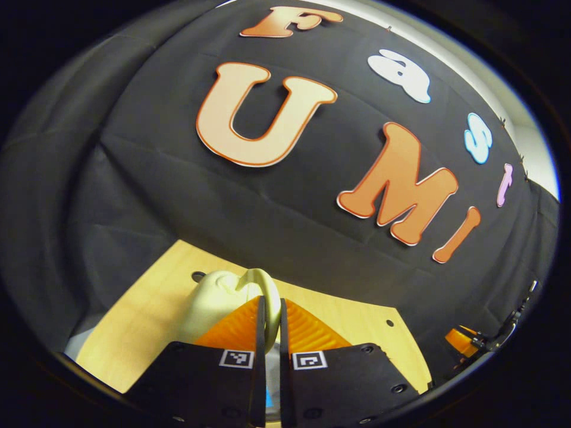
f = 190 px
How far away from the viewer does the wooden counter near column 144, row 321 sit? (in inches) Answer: 11.2
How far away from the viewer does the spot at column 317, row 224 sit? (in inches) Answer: 21.4
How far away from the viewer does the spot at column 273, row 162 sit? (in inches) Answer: 18.3
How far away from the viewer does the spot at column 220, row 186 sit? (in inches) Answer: 20.1
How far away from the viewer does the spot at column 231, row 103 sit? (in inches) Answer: 16.1
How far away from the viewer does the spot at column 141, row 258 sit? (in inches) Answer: 23.1
